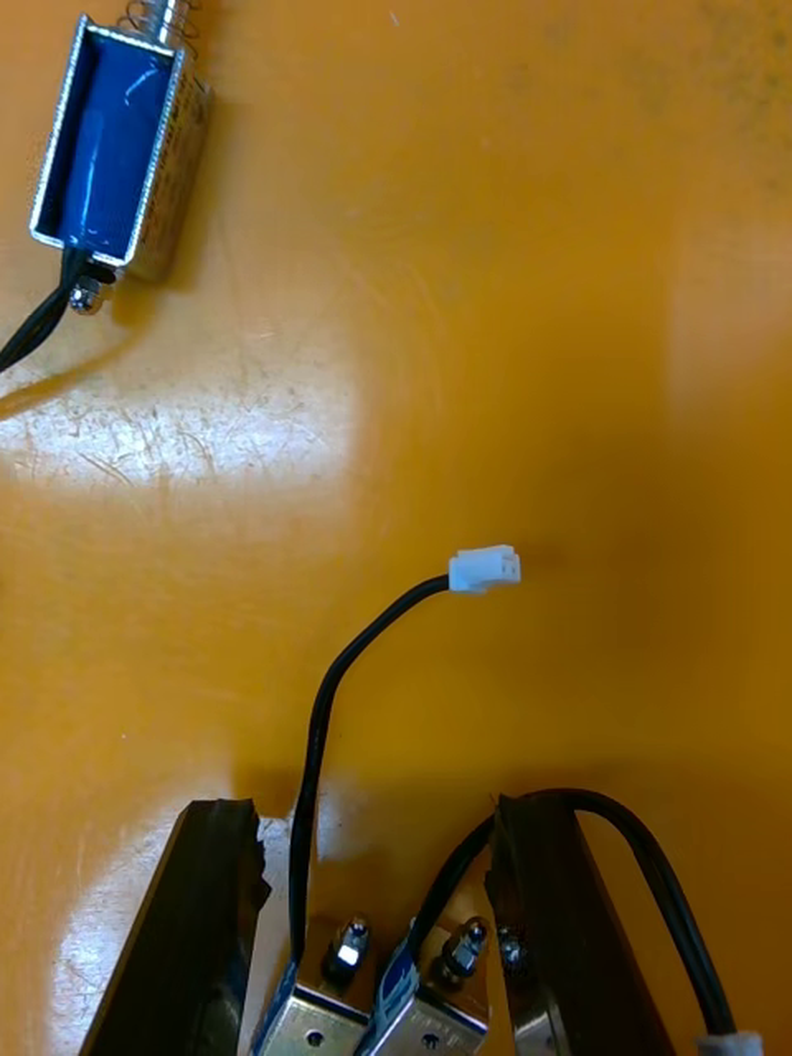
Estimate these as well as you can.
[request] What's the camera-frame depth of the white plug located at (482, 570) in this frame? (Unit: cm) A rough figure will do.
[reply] Looks like 10 cm.
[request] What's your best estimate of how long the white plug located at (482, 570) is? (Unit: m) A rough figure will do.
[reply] Best guess, 0.01 m.
